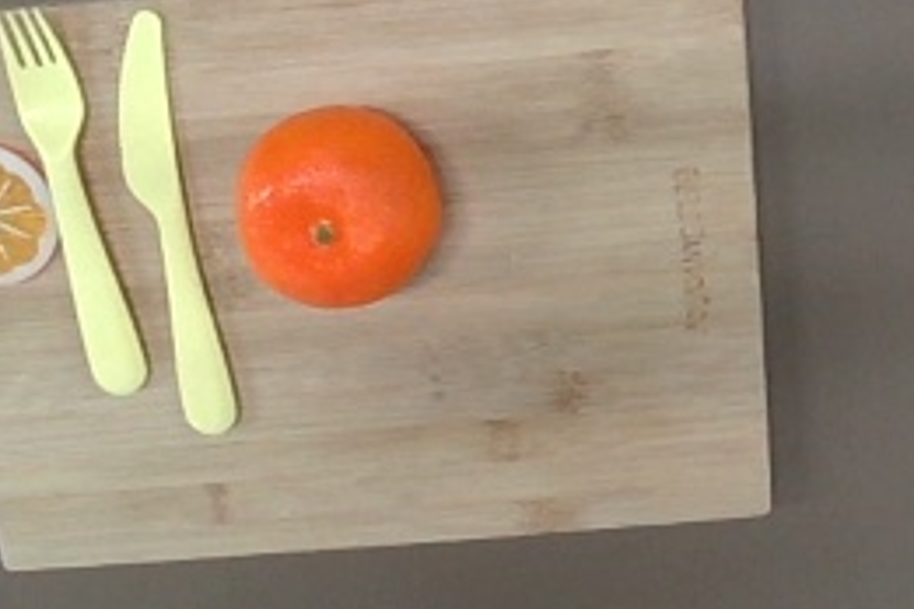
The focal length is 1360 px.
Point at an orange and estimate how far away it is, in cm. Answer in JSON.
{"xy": [341, 211], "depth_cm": 48.1}
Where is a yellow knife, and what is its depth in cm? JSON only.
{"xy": [145, 99], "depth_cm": 52.7}
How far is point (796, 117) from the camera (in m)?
0.545
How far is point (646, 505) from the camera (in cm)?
57.3
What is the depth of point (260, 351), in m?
0.554
